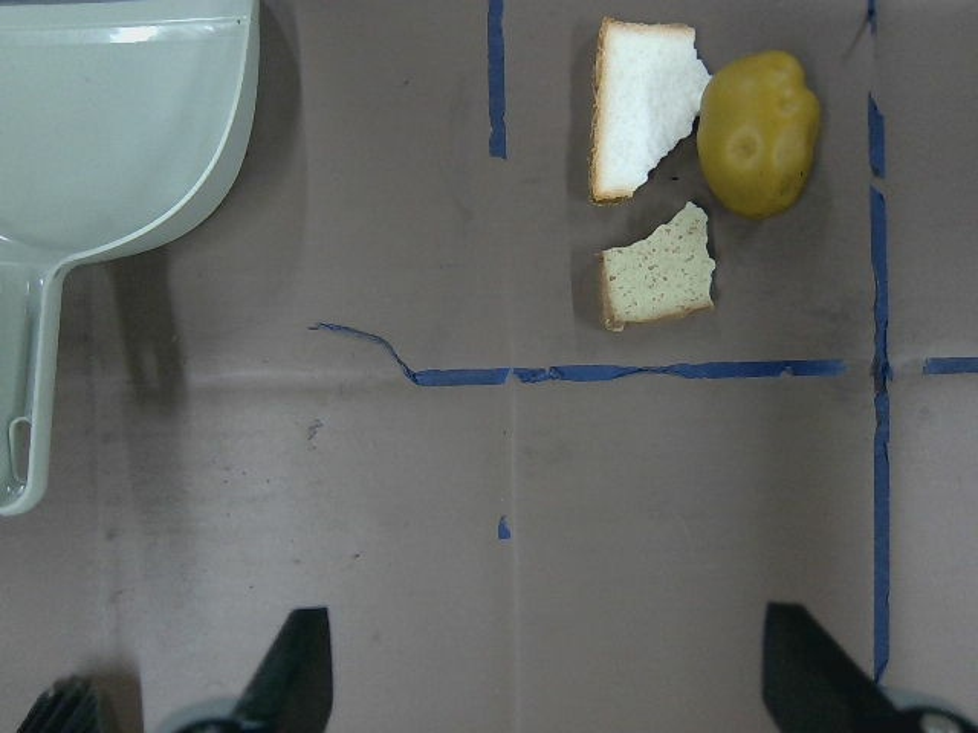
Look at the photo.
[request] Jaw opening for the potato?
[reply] 0.065 m
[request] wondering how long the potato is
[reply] 0.092 m
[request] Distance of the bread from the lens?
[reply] 0.422 m
